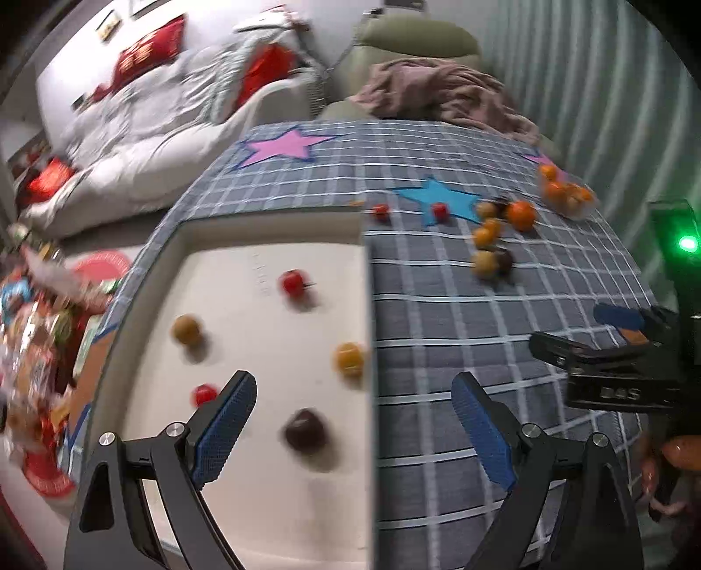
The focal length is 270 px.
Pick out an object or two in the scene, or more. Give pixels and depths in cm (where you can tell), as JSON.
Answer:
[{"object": "grey checked cloth", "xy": [460, 307], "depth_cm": 21.7}, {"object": "pink blanket", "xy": [438, 97], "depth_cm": 75.4}, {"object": "white tray", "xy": [364, 272]}, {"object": "yellow fruit", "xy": [349, 358], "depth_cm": 17.1}, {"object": "brown fruit", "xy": [187, 329], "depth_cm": 17.7}, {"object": "dark fruit", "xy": [306, 432], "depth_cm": 13.7}]

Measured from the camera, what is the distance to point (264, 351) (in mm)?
190

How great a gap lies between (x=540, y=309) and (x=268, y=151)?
0.496m

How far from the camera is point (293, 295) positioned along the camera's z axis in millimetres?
209

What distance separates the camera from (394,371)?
184 mm

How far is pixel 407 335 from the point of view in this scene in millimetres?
201

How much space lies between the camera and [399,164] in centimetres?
38.1

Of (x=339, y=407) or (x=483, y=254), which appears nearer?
(x=339, y=407)

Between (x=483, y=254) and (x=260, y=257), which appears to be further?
(x=260, y=257)

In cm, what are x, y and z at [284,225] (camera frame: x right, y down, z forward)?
(-7.0, -7.5, 25.9)

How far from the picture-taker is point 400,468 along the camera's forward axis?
0.471 feet

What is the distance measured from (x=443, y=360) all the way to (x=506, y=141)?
0.635m

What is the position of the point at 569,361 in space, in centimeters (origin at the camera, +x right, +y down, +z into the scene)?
(12.5, 3.6, 11.7)

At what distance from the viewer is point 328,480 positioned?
0.448ft

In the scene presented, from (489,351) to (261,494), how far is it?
19.2 cm

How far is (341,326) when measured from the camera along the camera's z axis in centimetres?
20.4

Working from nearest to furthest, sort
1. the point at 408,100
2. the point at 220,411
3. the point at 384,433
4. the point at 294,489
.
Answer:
the point at 220,411 < the point at 294,489 < the point at 384,433 < the point at 408,100

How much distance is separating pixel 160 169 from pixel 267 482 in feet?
4.290
